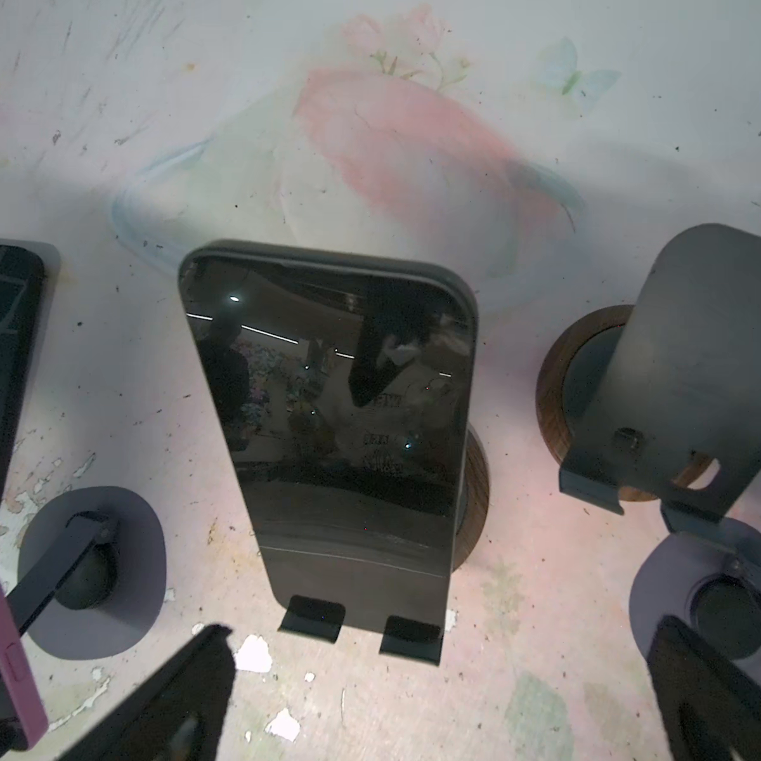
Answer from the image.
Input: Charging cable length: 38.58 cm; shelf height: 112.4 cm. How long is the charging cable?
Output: 38.58 cm
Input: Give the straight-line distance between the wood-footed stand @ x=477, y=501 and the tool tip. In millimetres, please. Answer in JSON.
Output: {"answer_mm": 122}
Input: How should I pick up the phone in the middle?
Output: Grip it by its side edges and lift it up clear of the two tabs at the bottom of the stand.
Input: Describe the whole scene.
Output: Several stands sit on a pale, worn tabletop with faded painted decoration and chipped patches. A dark phone with a reflective screen rests on the middle one, and the one on the right is empty. Parts of other devices show at the left edge.
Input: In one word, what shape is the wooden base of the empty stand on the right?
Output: Round
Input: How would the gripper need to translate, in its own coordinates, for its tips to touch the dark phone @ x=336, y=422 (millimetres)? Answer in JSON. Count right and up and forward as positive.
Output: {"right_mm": -24, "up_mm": 30, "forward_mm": 38}
